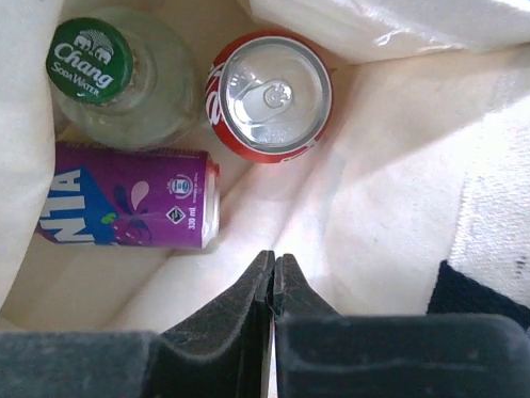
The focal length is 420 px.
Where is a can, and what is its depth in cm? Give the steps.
Position in the image: (269, 85)
Endpoints: (268, 32), (268, 162)
Size in pixels = 162 − 32 = 130 px
Actual size ≈ 6.1 cm
Depth = focal length × actual size / size in pixels = 420 × 6.1 / 130 = 19.7 cm
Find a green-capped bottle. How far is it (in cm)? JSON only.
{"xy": [122, 73], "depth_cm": 13.7}
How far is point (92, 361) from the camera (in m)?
0.032
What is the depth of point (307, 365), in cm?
3.2
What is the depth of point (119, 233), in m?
0.251
